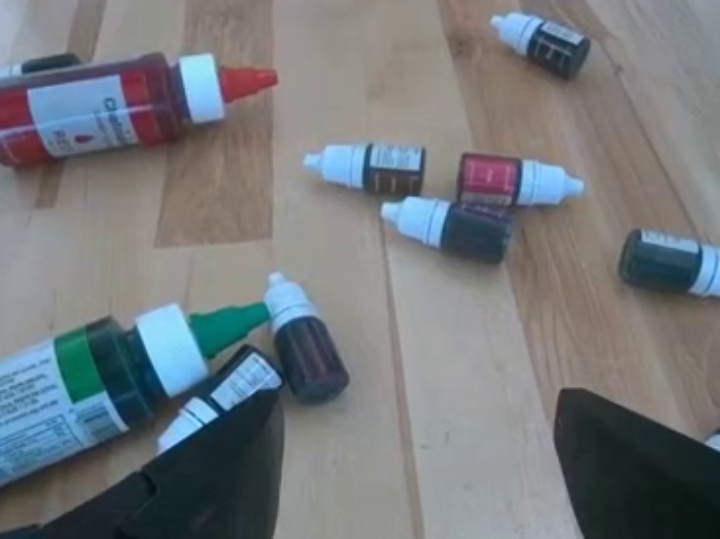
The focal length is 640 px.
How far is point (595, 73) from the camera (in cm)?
30.5
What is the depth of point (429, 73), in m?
0.306
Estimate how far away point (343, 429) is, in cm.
20.5
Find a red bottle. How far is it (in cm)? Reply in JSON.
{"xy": [54, 113], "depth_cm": 25.4}
